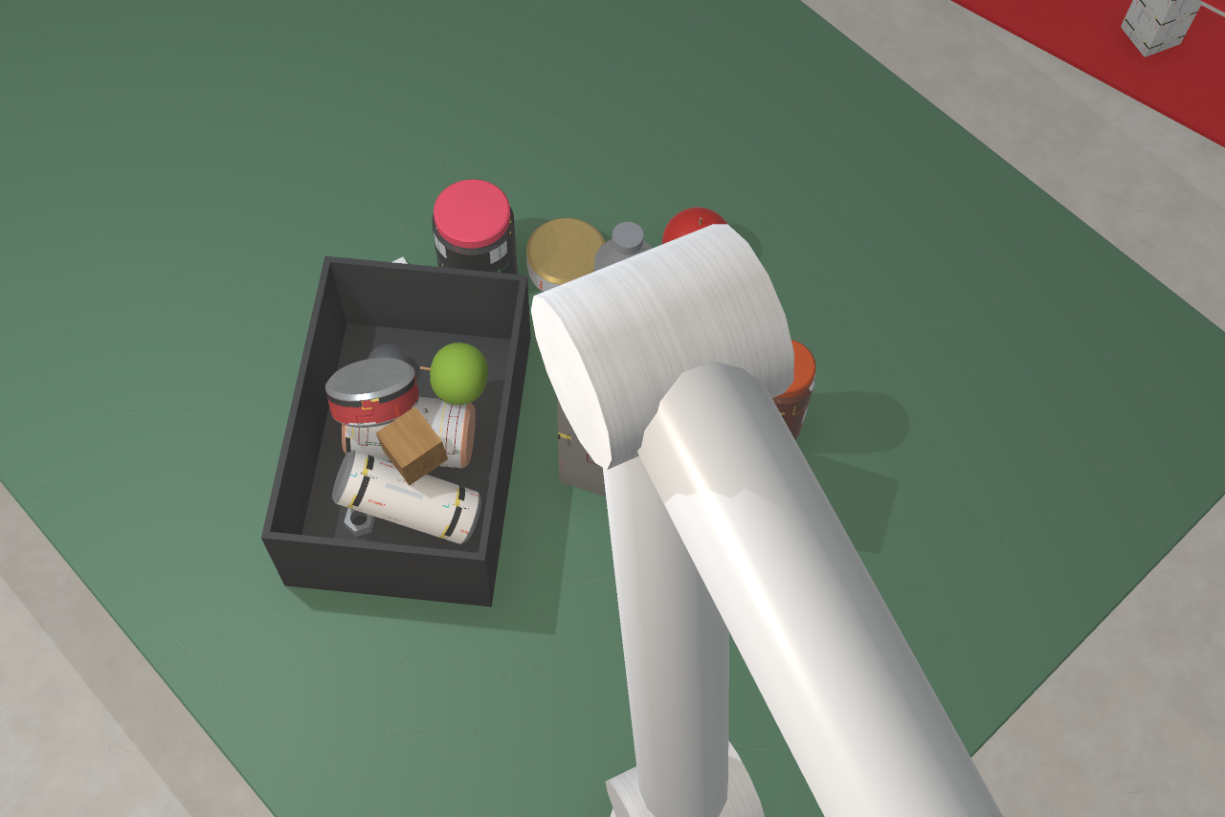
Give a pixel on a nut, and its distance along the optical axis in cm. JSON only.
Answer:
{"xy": [358, 528], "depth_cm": 143.3}

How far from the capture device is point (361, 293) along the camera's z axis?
58.94 inches

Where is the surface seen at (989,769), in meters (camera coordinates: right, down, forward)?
(0.512, 0.491, 2.014)

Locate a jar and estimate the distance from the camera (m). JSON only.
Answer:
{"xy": [475, 228], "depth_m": 1.468}

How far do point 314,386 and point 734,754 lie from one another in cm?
55.1

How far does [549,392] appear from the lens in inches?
60.04

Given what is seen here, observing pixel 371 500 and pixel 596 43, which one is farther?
pixel 596 43

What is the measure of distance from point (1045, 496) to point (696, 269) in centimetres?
89.1

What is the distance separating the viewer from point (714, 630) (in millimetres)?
911

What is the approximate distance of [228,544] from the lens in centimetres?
144.0

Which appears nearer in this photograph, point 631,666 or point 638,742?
point 631,666

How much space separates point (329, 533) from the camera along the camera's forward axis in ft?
4.740

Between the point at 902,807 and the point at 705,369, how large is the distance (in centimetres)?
21.3

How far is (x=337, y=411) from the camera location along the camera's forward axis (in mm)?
1384

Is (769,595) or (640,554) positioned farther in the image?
(640,554)

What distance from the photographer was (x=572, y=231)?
62.04 inches

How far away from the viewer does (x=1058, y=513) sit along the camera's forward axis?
1.475 meters

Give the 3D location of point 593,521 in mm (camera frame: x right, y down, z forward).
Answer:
(-18, 112, 1460)

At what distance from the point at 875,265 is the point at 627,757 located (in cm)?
60.1
